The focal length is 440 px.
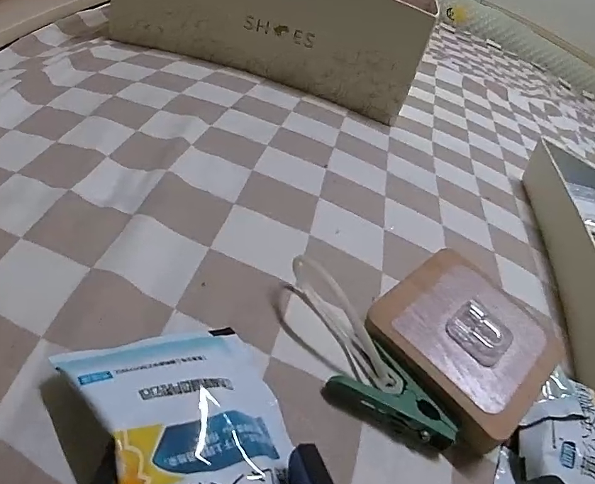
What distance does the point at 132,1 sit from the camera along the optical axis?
37.4cm

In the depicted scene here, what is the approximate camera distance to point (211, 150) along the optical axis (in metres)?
0.255

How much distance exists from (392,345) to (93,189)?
155 millimetres

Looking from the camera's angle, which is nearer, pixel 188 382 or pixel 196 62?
pixel 188 382

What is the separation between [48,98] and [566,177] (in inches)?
17.61

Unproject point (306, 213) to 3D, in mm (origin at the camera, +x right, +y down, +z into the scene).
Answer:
(5, -15, 230)

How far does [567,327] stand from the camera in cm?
23.6

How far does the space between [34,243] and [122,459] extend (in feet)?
0.371

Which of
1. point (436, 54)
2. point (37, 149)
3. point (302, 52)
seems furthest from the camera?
point (436, 54)

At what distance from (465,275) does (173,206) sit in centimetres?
13.8

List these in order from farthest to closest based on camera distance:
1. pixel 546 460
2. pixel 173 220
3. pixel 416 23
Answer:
pixel 416 23 → pixel 173 220 → pixel 546 460

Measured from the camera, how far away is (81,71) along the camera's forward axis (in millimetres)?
317

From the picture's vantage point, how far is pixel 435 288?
179mm

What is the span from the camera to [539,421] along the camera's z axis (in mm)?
152

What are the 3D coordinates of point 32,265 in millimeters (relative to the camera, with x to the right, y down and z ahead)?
(-105, 5, 152)

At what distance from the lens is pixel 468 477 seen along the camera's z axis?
137 mm

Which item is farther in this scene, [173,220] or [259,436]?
[173,220]

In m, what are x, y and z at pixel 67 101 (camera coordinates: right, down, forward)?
(-0.153, -0.108, 0.268)

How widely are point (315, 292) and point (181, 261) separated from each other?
0.058m

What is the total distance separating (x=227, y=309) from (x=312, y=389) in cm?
4.5

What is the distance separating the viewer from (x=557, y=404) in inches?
6.24

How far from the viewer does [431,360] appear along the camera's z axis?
6.04 inches

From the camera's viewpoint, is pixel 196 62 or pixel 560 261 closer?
pixel 560 261
